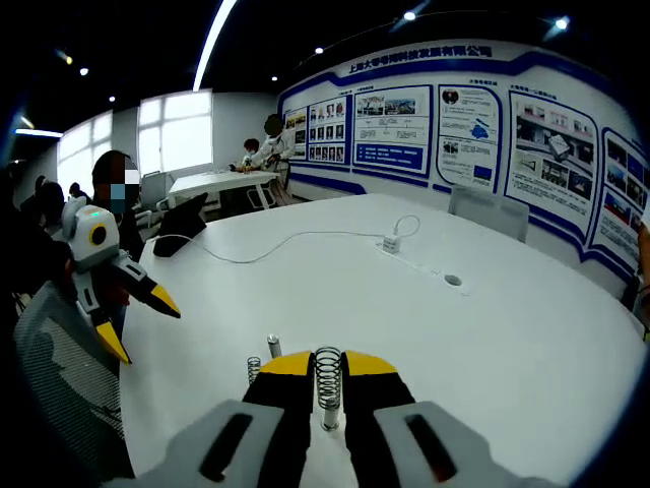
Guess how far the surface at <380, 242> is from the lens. I'd say 547 mm.
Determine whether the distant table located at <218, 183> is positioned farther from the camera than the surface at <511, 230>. Yes.
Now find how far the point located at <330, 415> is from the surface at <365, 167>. 2857 mm or so.
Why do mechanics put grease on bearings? Grease reduces friction and wear so that the moving parts turn smoothly.
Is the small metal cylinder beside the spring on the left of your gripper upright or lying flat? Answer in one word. Upright
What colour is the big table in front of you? White
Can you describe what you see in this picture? A gripper with yellow-tipped fingers is at a large white table with metal springs and a cable on it, in a room with people, bright windows and a wall of display panels.
